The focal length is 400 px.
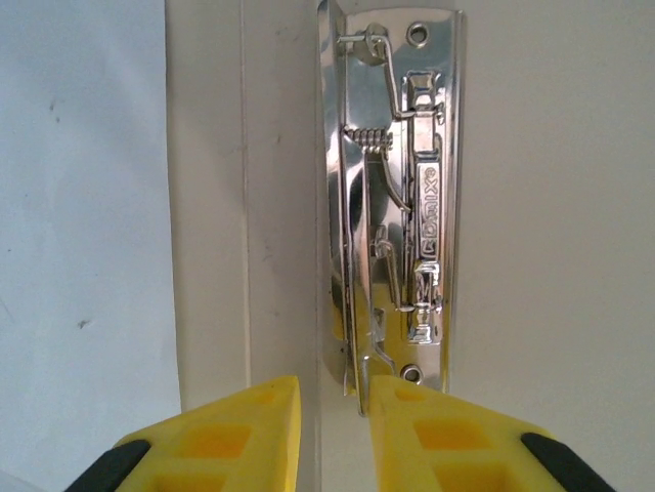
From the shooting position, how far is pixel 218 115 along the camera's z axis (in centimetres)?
10.5

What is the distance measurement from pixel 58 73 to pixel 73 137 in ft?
0.055

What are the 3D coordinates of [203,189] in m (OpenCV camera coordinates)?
(-0.033, -0.015, 0.107)

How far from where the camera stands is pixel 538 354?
0.112 m

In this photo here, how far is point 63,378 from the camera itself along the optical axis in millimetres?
111

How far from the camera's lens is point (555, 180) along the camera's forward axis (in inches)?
4.21

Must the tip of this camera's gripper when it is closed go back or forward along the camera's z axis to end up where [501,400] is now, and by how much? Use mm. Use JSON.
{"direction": "forward", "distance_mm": 20}

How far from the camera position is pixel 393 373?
0.105m

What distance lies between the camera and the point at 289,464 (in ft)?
0.243

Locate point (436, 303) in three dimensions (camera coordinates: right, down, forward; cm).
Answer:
(2.8, 1.5, 10.5)

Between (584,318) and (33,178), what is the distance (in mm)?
155

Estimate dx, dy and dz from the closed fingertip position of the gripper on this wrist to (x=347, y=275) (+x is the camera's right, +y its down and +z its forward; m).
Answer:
(0.003, -0.027, 0.008)

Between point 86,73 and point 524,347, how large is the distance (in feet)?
0.455

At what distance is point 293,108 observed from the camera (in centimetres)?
10.4

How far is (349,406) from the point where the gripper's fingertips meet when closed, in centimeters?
2.2

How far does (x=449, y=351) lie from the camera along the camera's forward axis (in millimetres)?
109

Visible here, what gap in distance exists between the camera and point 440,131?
101 millimetres

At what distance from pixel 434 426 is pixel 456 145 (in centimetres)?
6.8

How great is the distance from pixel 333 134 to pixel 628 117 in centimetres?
7.9

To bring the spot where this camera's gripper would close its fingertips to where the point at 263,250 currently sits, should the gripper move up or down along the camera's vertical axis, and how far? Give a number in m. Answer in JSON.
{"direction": "up", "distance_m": 0.033}

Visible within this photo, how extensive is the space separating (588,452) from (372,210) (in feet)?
0.311

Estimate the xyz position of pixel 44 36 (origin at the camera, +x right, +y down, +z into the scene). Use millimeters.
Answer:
(-73, -54, 102)
